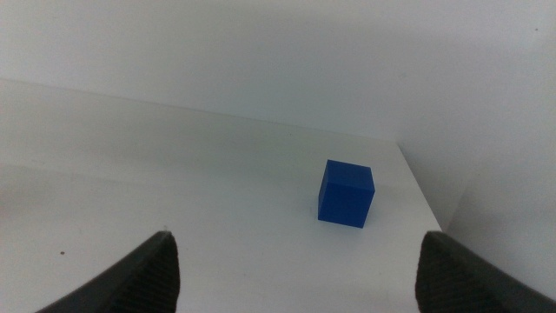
Input: Out of the spot at pixel (486, 300) and the spot at pixel (287, 135), which is closer in?
Output: the spot at pixel (486, 300)
Input: Depth to the spot at pixel (481, 156), please.
Output: ~661 millimeters
Input: At what distance from the camera does the spot at pixel (346, 90) appear?
Output: ~621 millimeters
Input: I want to know how far the spot at pixel (348, 97) is from the camera.
Output: ~626 millimeters
Input: Looking at this photo, what's the depth of the spot at pixel (437, 40)?
Output: ~581 millimeters
Input: distance camera the spot at pixel (152, 109)
Output: ~600 millimeters
Input: what is distance between the spot at pixel (346, 90) and the spot at pixel (348, 97)
Output: ~13 millimeters
